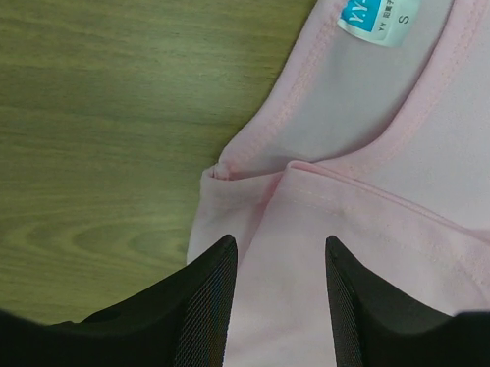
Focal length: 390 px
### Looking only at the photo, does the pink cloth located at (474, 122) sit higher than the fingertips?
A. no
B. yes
B

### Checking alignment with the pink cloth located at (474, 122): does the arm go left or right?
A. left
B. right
B

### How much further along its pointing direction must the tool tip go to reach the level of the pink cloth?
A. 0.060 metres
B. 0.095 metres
A

